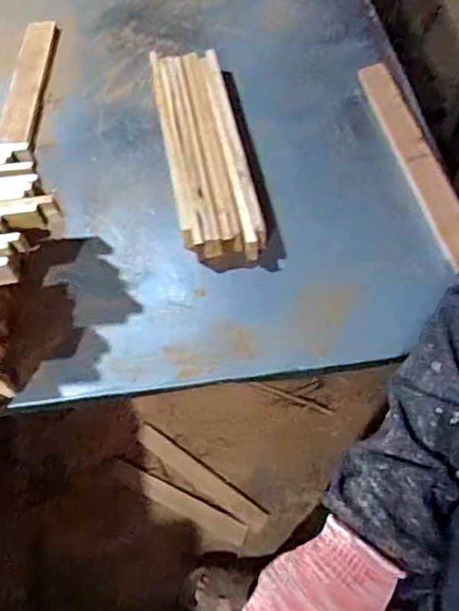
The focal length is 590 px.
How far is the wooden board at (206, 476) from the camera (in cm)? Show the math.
Endpoints: (139, 431), (264, 525)
Actual size ~ 39.0 cm
Size in pixels = sqrt((264 - 139)**2 + (525 - 431)**2) = 156 px
Distance from the camera = focal length * actual size / size in pixels = 590 * 39.0 / 156 = 147.5 cm
